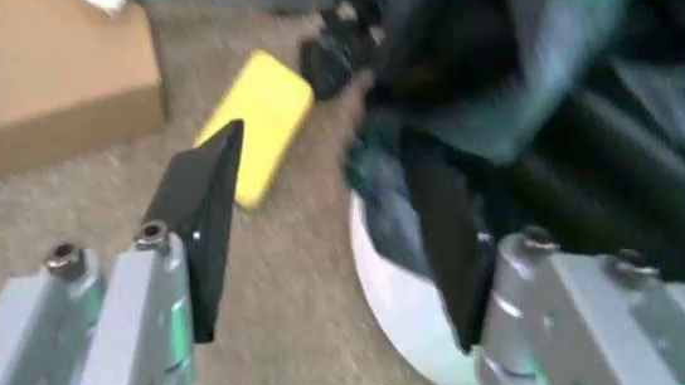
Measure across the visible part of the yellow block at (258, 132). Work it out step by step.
Actual size: about 7.0 cm
Endpoints: (217, 106), (286, 150)
Apparent size = sqrt((286 - 217)^2 + (150 - 106)^2) = 82 px
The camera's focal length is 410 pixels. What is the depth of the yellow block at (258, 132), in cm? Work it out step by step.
Depth = focal length * actual size / apparent size = 410 * 7.0 / 82 = 35.0 cm
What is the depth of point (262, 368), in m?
0.320
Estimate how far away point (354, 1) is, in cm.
48.1
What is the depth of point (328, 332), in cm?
33.8
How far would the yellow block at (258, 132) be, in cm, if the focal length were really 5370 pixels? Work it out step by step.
Depth = focal length * actual size / apparent size = 5370 * 7.0 / 82 = 458.4 cm
